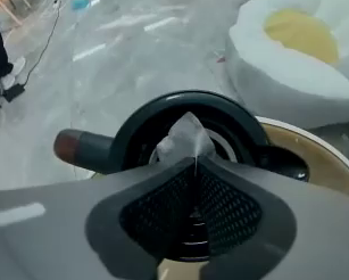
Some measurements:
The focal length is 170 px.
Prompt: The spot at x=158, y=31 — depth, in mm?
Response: About 969mm.

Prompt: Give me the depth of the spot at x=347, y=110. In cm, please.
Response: About 36.4cm.

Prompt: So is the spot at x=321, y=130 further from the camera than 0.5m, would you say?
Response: Yes.

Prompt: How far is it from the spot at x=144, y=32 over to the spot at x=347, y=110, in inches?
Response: About 45.3in.

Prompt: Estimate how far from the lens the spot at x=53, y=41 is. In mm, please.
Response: About 1131mm.

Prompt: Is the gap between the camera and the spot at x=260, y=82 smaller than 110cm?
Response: Yes.

